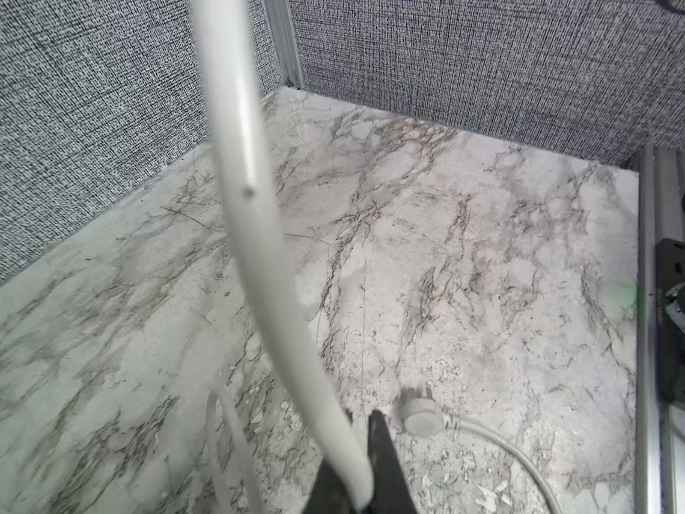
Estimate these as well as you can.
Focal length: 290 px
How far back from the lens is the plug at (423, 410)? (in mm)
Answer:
241 mm.
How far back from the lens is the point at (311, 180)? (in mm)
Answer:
457 mm.
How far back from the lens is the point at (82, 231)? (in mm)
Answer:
431 mm.
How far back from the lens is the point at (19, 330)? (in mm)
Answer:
343 mm.
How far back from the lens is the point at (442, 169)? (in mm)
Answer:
450 mm.
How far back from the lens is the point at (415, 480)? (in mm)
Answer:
230 mm.
